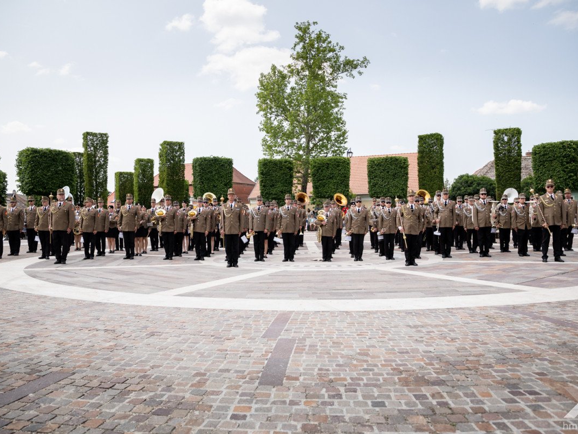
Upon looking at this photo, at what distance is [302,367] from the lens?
12.5 ft

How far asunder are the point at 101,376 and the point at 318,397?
6.66ft

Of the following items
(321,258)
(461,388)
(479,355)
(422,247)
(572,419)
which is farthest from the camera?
(422,247)

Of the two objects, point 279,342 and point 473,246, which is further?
point 473,246

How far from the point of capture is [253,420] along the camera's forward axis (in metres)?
2.85

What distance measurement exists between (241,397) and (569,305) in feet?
18.4

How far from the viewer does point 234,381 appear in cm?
353

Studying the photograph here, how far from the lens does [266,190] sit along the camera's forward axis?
32333 millimetres

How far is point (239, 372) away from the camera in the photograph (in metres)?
3.70

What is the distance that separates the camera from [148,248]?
20.7m

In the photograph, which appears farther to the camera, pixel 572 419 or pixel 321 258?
pixel 321 258

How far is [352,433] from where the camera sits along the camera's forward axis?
8.76 ft

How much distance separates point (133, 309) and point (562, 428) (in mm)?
5560

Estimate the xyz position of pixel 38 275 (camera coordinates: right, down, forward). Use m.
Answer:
(-6.14, 1.44, 9.80)

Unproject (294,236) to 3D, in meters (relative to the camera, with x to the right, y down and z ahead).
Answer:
(0.21, 0.66, 13.65)

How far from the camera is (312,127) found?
38914mm

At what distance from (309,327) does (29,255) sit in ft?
48.4

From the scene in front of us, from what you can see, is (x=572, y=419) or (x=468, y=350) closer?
(x=572, y=419)

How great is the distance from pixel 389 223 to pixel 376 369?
1004 cm

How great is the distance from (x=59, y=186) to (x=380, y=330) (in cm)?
3359

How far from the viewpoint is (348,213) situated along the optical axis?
1435 cm

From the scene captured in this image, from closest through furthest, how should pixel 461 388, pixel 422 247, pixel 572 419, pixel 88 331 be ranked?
pixel 572 419, pixel 461 388, pixel 88 331, pixel 422 247

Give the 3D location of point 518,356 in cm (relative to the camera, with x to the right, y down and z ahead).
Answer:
(233, 141, 401)
